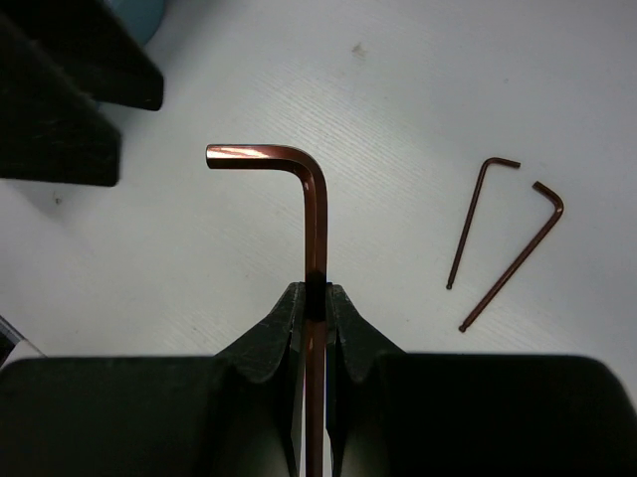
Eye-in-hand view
Prompt: distance from point (615, 301) to point (398, 79)?
A) 18.6 centimetres
B) 26.8 centimetres
Response: B

Prompt: I wonder if point (458, 82) is further away from the camera than point (57, 50).
A) No
B) Yes
Response: B

Prompt: Tell me how far it is between point (57, 50) and point (600, 179).
A) 11.5 centimetres
B) 38.6 centimetres
C) 21.1 centimetres
D) 6.3 centimetres
Response: B

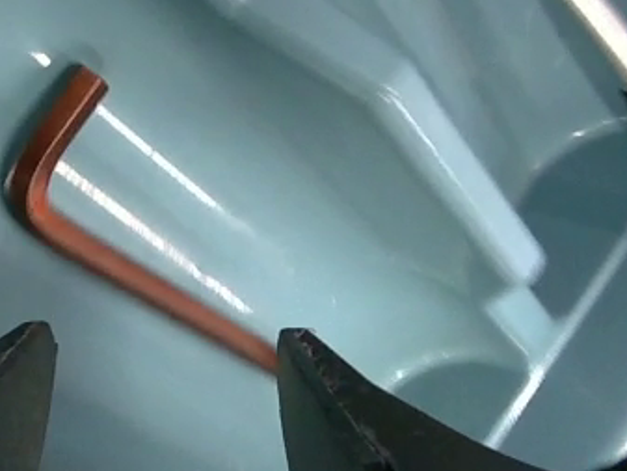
Prompt: distance from point (293, 430) to point (252, 326)?
A) 11.9 centimetres
B) 17.8 centimetres
C) 26.7 centimetres
Response: A

Prompt: I wonder if point (252, 376) is further away from the camera than point (523, 92).
A) No
B) Yes
Response: A

Prompt: Tell me how far it is between point (142, 174) and point (559, 466).
A) 54.6 centimetres
B) 32.0 centimetres
C) 18.7 centimetres
Response: C

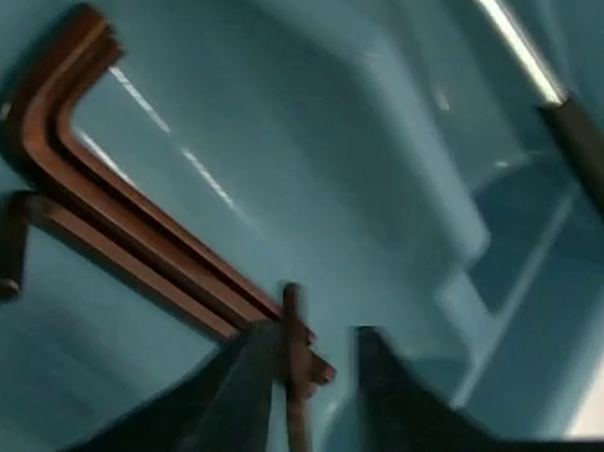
Prompt: distance from point (240, 436) to point (89, 54)?
A) 6.2 centimetres
B) 11.9 centimetres
C) 3.3 centimetres
Response: B

Prompt: I wonder if point (188, 330) is further away from the camera than point (347, 362).
A) Yes
B) No
Response: B

Prompt: Tell me how far it is between point (347, 362) and point (572, 254).
A) 11.5 centimetres
B) 8.0 centimetres
Response: A

